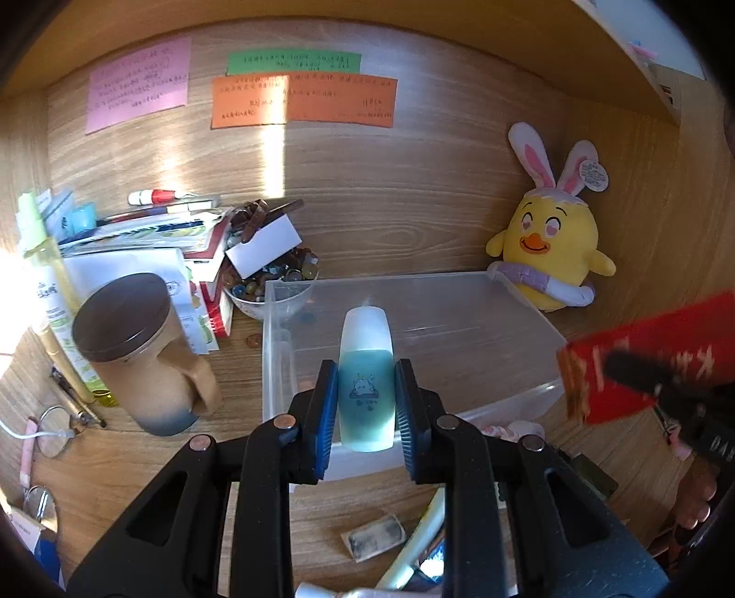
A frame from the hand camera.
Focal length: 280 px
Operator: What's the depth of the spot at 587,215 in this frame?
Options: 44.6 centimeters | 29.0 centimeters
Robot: 29.0 centimeters
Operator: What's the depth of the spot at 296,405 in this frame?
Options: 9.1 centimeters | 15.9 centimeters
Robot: 9.1 centimeters
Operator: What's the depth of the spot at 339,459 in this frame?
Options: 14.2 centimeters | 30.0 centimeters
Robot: 14.2 centimeters
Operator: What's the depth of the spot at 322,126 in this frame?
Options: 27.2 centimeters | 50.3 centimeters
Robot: 27.2 centimeters
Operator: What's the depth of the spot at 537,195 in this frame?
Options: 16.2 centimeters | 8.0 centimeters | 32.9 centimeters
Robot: 32.9 centimeters
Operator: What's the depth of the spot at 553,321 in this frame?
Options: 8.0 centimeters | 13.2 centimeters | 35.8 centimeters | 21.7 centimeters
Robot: 35.8 centimeters
